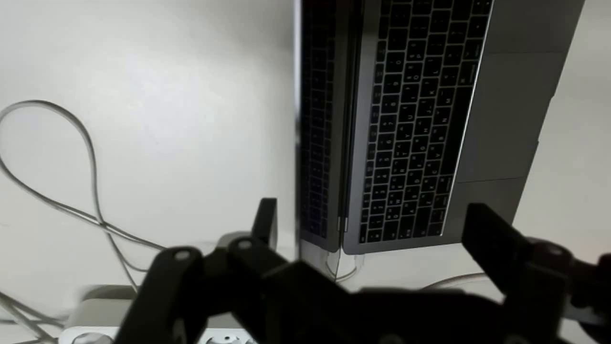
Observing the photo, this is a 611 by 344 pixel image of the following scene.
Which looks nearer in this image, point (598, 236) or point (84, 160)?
point (84, 160)

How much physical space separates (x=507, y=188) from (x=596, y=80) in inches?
5.61

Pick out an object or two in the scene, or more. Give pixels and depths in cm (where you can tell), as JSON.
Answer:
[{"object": "keyboard", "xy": [416, 124], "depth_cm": 35.2}, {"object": "loose cable", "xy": [100, 222]}]

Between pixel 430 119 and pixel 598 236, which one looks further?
pixel 598 236

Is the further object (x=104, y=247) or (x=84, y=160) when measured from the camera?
(x=104, y=247)

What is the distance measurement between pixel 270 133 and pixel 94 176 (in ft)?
0.556

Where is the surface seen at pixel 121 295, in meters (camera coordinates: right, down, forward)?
(-0.208, 0.135, 0.391)

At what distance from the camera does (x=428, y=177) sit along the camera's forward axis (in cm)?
38.2

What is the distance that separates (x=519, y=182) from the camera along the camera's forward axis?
410 millimetres

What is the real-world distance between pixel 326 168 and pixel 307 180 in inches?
0.94

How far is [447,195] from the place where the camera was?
39.8 centimetres

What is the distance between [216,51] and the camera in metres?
0.299

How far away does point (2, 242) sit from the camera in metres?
0.342

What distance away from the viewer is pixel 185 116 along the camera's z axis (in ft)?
1.044

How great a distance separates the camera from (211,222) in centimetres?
37.1

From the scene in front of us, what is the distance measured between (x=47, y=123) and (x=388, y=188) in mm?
327

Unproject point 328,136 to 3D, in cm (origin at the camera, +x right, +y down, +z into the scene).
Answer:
(2.0, -3.6, 34.8)

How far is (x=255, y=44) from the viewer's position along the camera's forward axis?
301 mm
